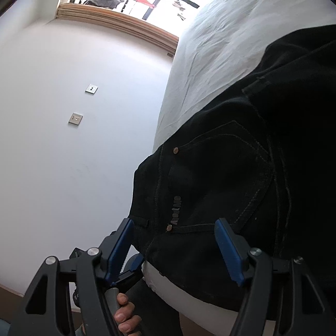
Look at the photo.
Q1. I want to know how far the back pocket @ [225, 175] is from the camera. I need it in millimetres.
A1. 168 millimetres

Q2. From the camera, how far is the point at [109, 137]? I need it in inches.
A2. 47.8 inches

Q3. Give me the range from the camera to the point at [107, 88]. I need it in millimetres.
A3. 1278 millimetres

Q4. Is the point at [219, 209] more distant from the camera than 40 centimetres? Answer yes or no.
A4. No

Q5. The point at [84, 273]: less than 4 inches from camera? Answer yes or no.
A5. Yes

